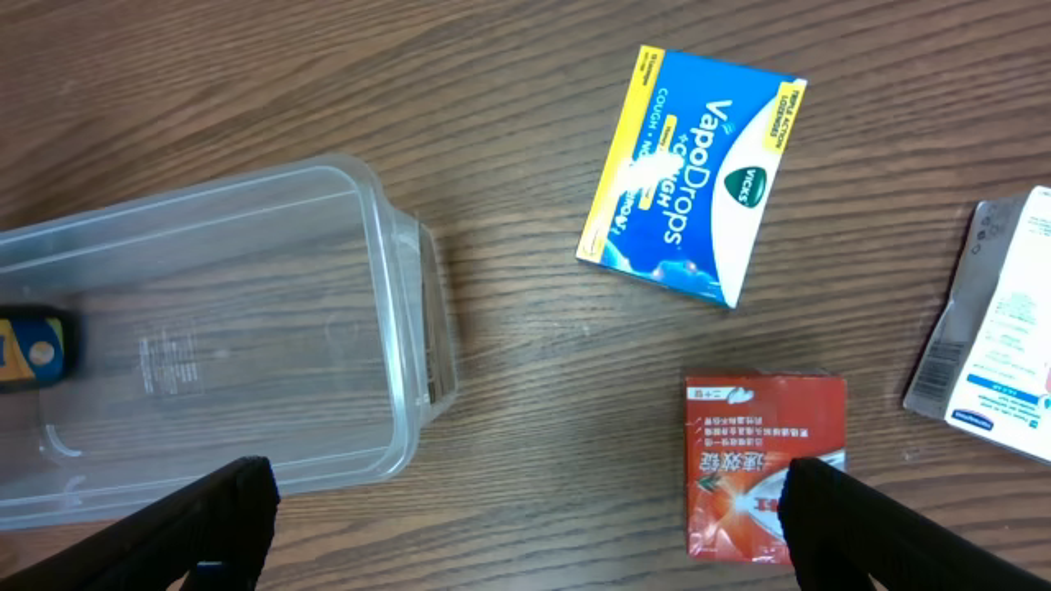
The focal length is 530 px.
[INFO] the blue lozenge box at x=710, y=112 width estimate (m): 0.08
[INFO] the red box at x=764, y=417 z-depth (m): 0.25
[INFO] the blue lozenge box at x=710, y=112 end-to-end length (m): 0.11
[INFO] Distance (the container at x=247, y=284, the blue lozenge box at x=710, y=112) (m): 0.29
